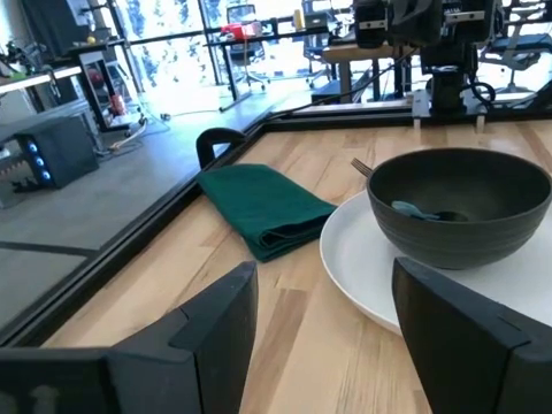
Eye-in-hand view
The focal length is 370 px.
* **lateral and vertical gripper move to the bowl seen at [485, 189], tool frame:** 184mm to the right, 49mm down.
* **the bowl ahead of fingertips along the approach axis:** 256mm.
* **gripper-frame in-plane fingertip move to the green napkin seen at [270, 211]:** 33mm to the left, 100mm down.
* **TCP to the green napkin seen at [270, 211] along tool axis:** 334mm.
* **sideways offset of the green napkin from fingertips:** 33mm to the left.
